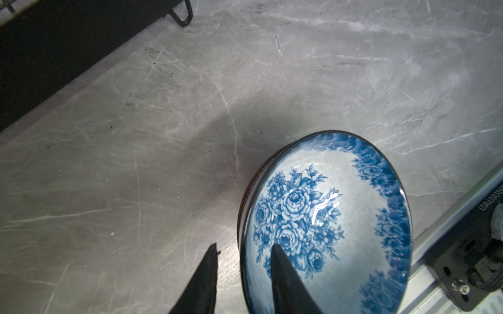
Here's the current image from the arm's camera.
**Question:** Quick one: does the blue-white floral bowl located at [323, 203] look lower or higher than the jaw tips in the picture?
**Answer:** In the picture, the blue-white floral bowl located at [323, 203] appears higher than the jaw tips.

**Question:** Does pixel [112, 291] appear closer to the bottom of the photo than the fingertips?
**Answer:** Yes.

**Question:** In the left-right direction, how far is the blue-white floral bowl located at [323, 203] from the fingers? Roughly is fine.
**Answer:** The TCP must translate sideways to align with the blue-white floral bowl, by 3 in to the right.

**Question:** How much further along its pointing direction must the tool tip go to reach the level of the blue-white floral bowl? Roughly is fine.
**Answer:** The approach-axis offset between the TCP and the blue-white floral bowl is 2 in.

